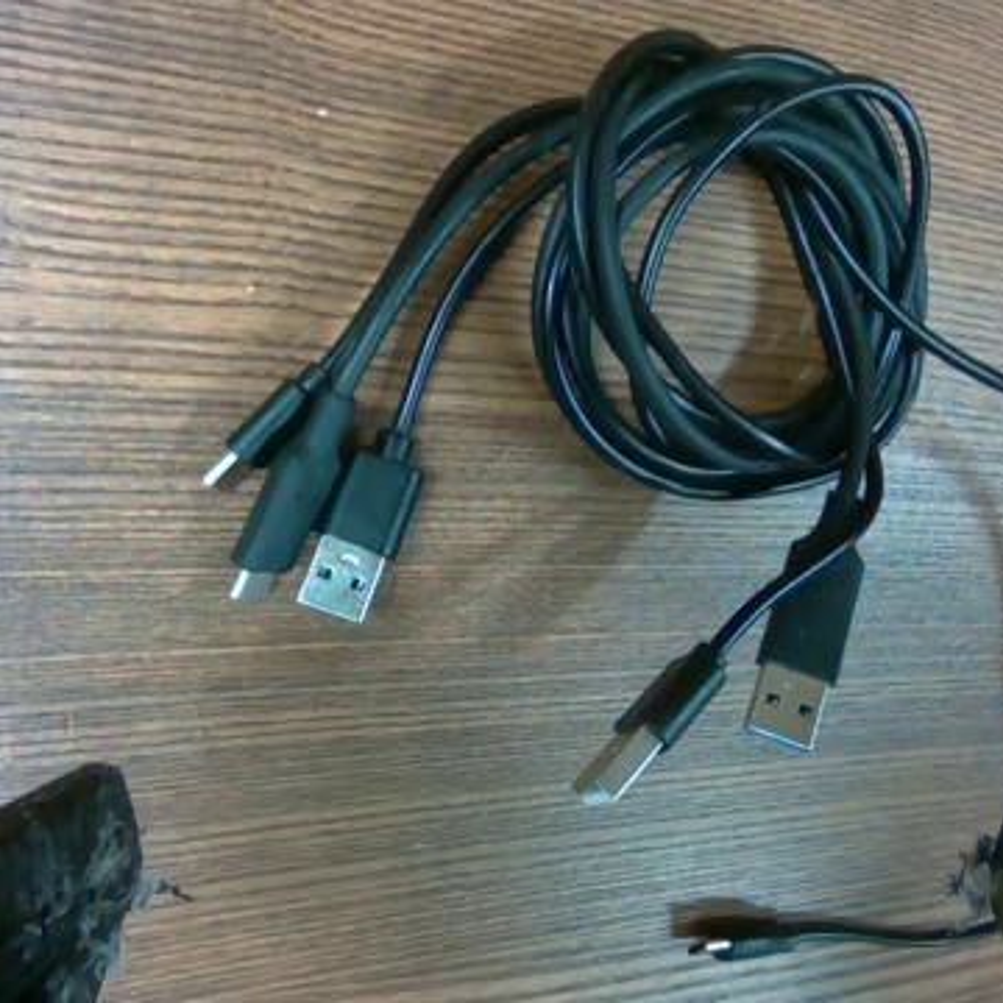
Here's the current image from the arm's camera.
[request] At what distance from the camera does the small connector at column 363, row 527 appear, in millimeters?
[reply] 159 mm
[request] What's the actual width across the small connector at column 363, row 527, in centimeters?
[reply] 1.3 cm
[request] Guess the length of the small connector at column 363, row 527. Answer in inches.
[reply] 1.3 in
